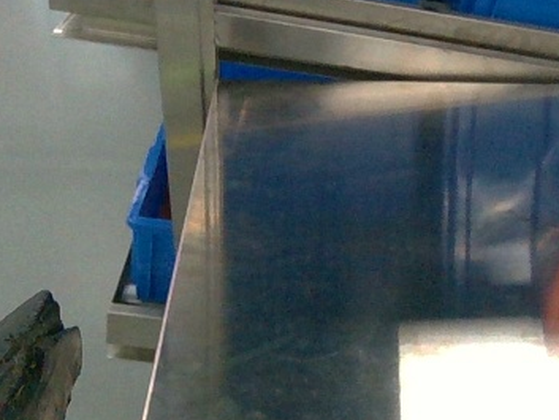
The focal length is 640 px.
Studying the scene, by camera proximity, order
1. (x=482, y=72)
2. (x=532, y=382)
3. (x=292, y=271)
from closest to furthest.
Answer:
(x=532, y=382), (x=292, y=271), (x=482, y=72)

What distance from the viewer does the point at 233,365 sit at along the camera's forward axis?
367 mm

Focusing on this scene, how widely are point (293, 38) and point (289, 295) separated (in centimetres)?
38.3

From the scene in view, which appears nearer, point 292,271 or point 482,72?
point 292,271

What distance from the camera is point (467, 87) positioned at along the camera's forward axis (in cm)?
71.3

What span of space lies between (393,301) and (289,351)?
0.264 ft

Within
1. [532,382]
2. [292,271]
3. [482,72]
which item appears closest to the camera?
[532,382]

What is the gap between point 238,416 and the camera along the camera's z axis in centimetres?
33.9

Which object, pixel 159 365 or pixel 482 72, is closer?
pixel 159 365

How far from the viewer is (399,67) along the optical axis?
73.2 centimetres

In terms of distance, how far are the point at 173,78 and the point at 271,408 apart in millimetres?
465

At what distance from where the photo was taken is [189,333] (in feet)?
1.271

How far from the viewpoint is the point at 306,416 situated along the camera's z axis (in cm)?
34.0

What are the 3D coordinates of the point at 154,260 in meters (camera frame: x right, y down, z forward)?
(-0.196, 0.078, 1.000)

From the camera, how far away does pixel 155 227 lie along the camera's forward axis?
3.174ft

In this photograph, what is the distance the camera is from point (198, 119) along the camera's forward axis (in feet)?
2.458

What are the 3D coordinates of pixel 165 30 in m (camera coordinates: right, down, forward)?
(-0.125, -0.195, 0.683)

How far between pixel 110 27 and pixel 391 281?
491 millimetres

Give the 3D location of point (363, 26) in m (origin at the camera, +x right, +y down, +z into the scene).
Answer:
(0.099, -0.219, 0.746)

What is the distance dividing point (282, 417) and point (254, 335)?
0.063 metres

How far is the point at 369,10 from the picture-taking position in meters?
0.737

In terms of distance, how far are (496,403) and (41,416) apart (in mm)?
307
